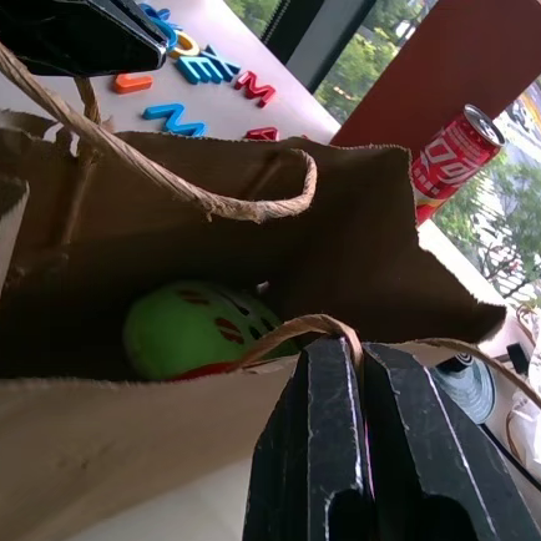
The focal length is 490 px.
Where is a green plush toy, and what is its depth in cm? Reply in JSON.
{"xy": [188, 329], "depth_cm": 22.9}
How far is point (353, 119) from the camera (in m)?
0.542
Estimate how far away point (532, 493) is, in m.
0.413
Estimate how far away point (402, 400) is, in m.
0.070
